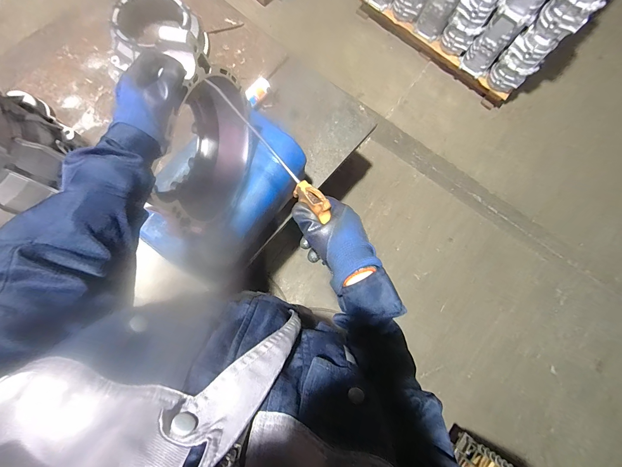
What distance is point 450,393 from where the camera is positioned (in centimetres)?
122.9

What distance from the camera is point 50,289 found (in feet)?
0.847

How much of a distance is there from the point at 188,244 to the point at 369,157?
108.6 cm

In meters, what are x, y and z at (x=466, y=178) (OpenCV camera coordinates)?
(0.774, -0.274, 1.461)

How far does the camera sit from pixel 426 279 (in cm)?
136.9

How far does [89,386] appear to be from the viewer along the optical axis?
7.09 inches

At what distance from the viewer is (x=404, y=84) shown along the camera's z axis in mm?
1612

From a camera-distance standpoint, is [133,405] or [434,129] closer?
[133,405]

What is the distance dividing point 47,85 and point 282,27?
3.905 feet

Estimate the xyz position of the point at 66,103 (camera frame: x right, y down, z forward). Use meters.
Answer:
(-0.841, -0.446, 1.007)

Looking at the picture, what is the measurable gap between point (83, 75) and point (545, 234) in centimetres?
210.8

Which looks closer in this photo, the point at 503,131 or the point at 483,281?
the point at 483,281

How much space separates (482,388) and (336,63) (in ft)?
5.779

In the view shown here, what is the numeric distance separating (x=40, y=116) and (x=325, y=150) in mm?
781

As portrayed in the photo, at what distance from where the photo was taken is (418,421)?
0.991 feet

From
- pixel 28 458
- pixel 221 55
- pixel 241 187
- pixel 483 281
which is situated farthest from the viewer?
pixel 483 281

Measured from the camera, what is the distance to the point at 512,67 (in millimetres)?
1384

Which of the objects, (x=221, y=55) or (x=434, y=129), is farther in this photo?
(x=434, y=129)

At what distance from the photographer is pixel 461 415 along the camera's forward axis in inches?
48.12

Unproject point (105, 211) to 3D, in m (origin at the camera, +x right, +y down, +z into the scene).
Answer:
(-0.238, -0.026, 0.339)

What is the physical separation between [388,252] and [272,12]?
4.889ft

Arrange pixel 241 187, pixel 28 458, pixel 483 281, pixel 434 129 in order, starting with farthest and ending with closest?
pixel 434 129, pixel 483 281, pixel 241 187, pixel 28 458

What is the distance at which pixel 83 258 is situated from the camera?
0.303 metres
